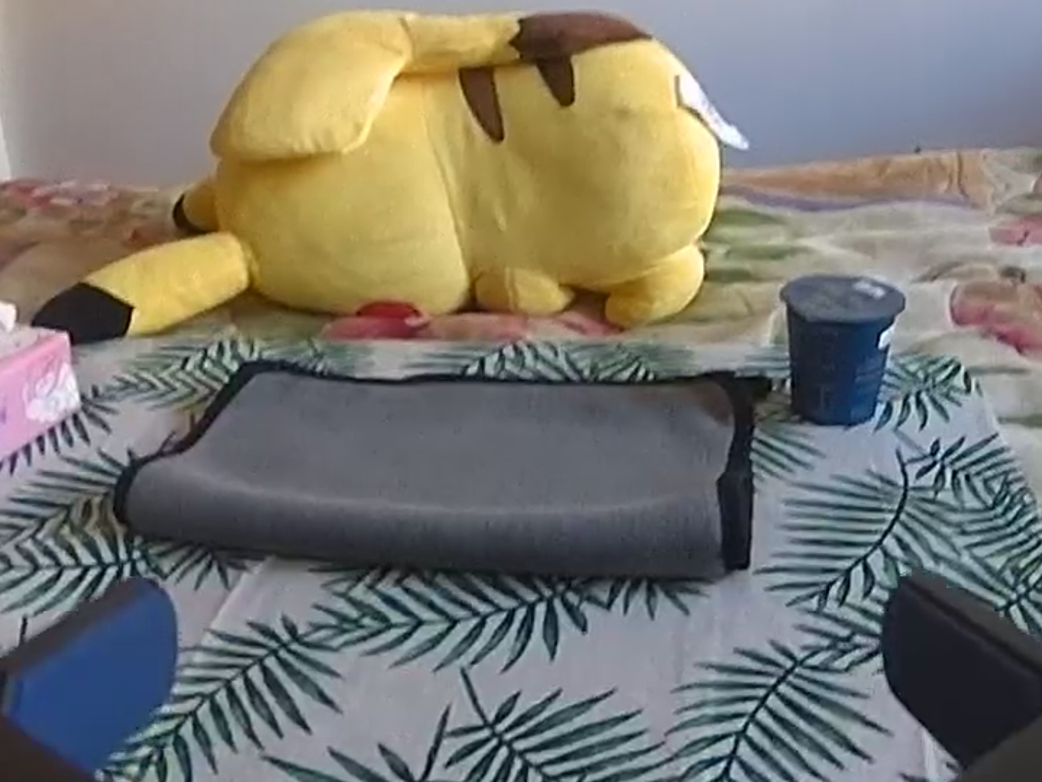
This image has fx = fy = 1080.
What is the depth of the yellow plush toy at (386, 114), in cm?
81.0
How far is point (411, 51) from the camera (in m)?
0.767
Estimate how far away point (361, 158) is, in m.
0.751
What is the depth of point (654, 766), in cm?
34.2
